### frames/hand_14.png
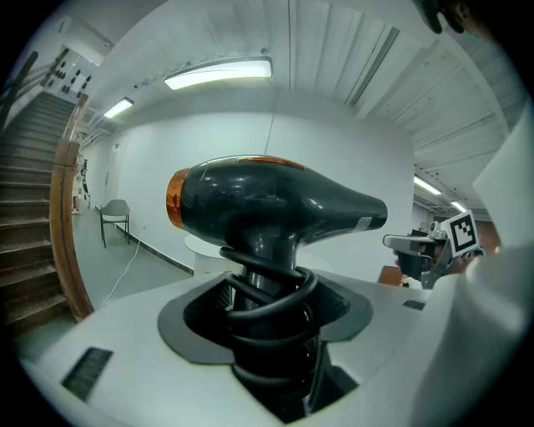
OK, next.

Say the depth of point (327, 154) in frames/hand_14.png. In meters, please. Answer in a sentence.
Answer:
Along the camera's viewing axis, point (327, 154) in frames/hand_14.png is 1.185 m out.
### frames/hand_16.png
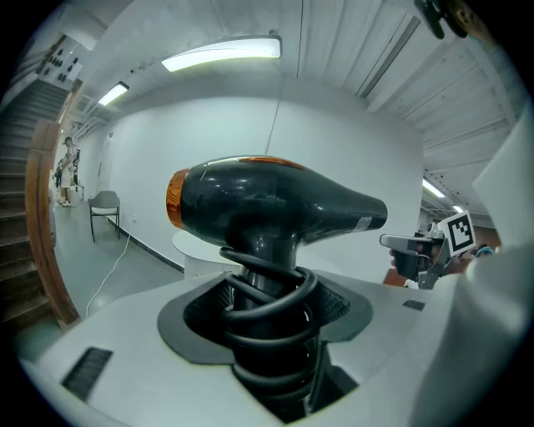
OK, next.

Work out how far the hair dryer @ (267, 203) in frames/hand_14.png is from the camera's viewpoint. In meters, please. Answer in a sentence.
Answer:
The distance from the camera to the hair dryer @ (267, 203) in frames/hand_14.png is 0.096 m.
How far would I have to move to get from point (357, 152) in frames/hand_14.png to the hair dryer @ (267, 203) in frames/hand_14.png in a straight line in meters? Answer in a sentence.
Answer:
From point (357, 152) in frames/hand_14.png to the hair dryer @ (267, 203) in frames/hand_14.png it is 1.582 m.
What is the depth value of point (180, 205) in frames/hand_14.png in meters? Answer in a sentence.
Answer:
Measured from the camera, point (180, 205) in frames/hand_14.png is 0.096 m away.
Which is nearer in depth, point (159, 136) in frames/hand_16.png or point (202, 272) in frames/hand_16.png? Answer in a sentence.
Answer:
Depth-wise, of point (159, 136) in frames/hand_16.png and point (202, 272) in frames/hand_16.png, the nearer is point (202, 272) in frames/hand_16.png.
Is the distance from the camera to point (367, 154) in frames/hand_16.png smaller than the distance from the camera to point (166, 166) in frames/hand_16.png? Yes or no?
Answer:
yes
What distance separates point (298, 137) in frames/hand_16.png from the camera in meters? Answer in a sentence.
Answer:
The range from the camera to point (298, 137) in frames/hand_16.png is 1.066 m.
